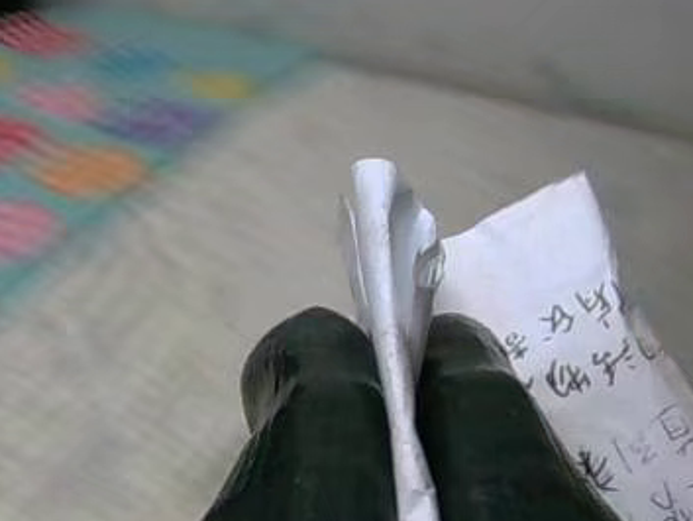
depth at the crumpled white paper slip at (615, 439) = 114 millimeters
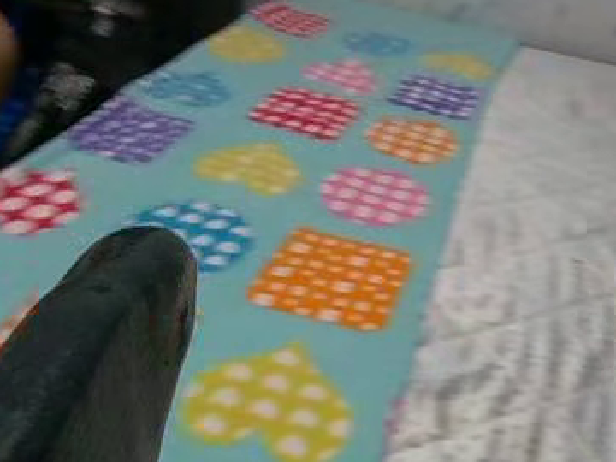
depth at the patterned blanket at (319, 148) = 880 millimeters
